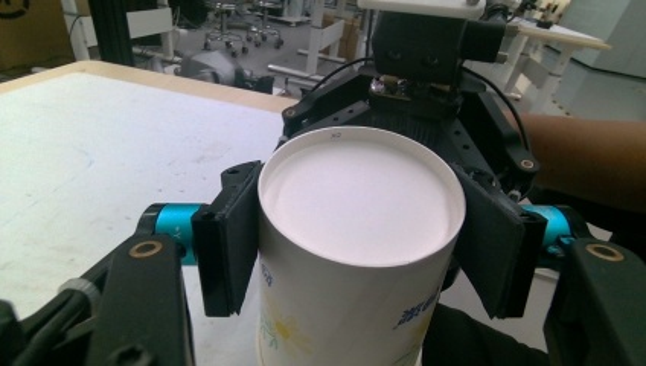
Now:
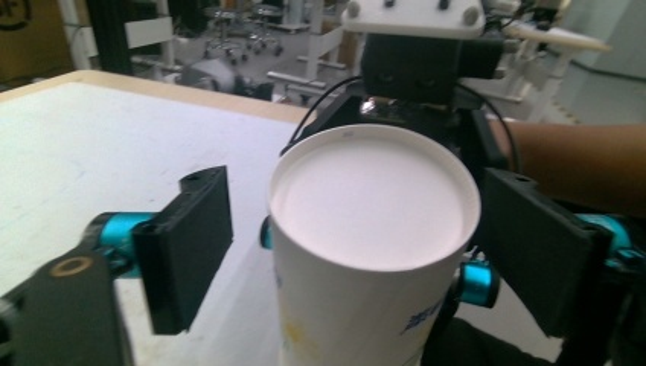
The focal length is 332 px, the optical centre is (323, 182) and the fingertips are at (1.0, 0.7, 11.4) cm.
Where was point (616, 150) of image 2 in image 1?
[613, 148]
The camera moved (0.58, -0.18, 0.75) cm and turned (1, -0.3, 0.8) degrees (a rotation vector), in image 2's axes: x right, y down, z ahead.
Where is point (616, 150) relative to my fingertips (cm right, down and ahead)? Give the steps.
In image 1: (613, 148)
Lens distortion: small
Without the rotation = (613, 148) rotated by (-1, 0.3, -0.8) degrees = (615, 150)
Parallax in x = 615 − 616 = -1 px, too small to triangulate
Estimated depth ≈ 26.0 cm
Right of the camera ≈ 23.2 cm
Down from the camera ≈ -2.6 cm
From the fingertips = (right, down, depth) − fingertips = (23.2, -2.6, 26.0) − (1.0, 0.7, 11.4) = (22.2, -3.3, 14.6) cm
Would the fingertips close on that exact spot? no
